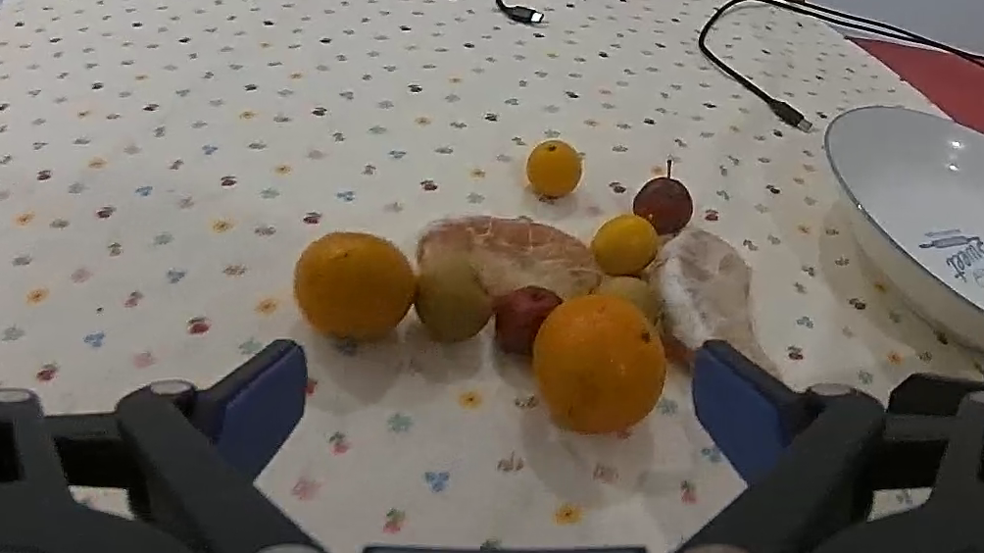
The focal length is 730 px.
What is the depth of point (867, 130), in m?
0.38
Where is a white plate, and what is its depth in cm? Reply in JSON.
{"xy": [982, 237], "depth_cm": 34.9}
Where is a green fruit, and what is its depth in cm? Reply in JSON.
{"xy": [454, 309], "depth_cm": 24.0}
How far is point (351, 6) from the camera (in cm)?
48.6
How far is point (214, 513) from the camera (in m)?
0.07
